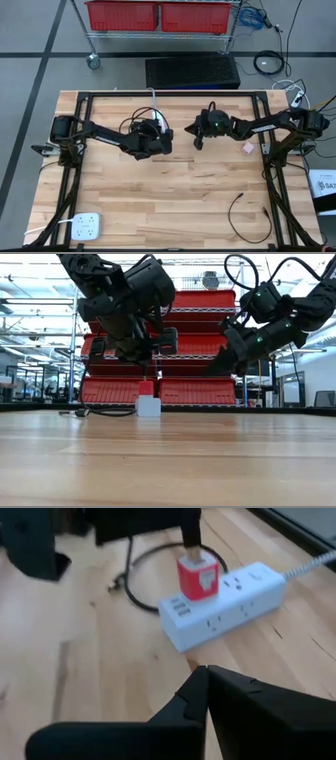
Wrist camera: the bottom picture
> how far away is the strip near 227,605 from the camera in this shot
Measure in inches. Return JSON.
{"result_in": 8.7}
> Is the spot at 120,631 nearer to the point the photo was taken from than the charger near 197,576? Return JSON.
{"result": false}
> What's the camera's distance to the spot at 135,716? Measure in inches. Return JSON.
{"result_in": 7.7}
